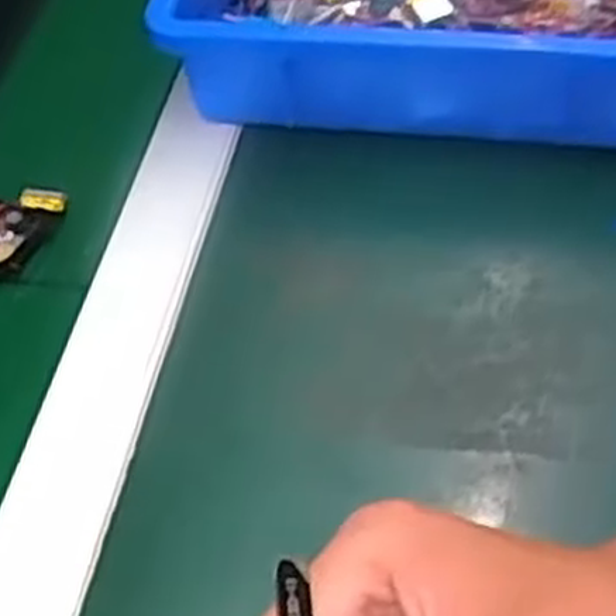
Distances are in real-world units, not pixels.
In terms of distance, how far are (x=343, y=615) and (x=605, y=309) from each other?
212 mm

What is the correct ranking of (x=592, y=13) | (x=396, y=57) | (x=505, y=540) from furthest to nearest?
(x=592, y=13), (x=396, y=57), (x=505, y=540)

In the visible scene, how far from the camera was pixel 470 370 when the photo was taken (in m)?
0.435

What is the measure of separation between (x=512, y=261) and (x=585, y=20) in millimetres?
143

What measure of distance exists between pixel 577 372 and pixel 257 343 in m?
0.127

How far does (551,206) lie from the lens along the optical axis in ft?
1.663

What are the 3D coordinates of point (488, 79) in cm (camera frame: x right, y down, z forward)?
(7.9, -9.9, 48.3)

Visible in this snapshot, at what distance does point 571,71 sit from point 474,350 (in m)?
0.129

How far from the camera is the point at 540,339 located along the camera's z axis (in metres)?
0.447

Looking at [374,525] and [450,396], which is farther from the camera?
[450,396]

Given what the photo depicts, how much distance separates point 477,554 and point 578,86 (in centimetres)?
25.2

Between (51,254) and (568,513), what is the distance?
0.250 metres

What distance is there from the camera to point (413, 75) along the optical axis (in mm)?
489

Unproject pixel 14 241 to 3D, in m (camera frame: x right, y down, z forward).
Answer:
(-0.128, -0.029, 0.498)

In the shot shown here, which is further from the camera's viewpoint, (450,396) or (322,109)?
(322,109)

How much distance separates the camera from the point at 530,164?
0.519 metres

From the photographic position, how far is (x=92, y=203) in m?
0.516

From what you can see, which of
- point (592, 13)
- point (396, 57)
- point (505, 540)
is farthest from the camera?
point (592, 13)

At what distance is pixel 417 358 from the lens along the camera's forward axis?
439mm

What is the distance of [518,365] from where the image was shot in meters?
0.436

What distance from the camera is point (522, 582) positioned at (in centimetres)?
29.1

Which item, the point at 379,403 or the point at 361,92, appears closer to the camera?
the point at 379,403

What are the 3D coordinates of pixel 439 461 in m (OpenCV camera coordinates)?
(0.048, 0.057, 0.410)
